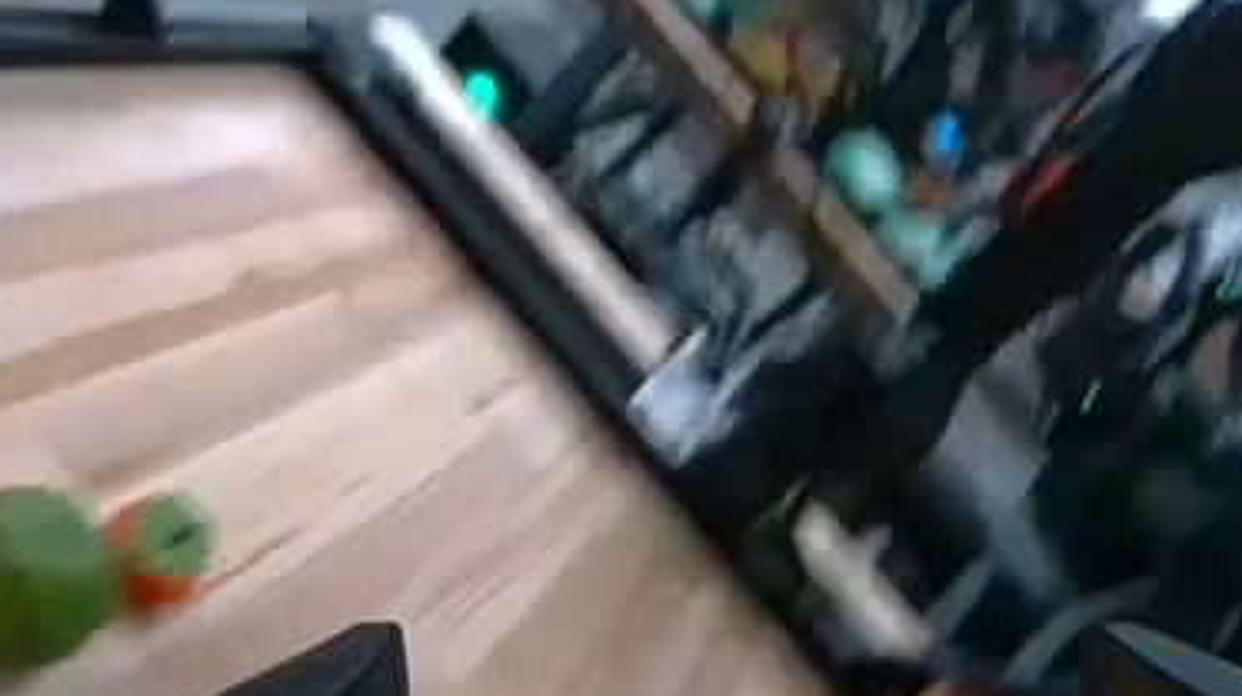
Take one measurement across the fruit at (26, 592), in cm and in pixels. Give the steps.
Real size ≈ 5.0 cm
Edge pixels: (26, 487), (26, 667)
Size in the image = 667 − 487 = 180 px
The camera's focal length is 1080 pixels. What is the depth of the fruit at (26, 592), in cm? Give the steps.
Depth = focal length × real size / size in the image = 1080 × 5.0 / 180 = 30.0 cm
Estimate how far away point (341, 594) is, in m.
0.42
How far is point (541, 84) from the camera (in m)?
2.08
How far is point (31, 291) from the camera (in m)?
0.40
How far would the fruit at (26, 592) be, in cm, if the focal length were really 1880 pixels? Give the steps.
Depth = focal length × real size / size in the image = 1880 × 5.0 / 180 = 52.2 cm
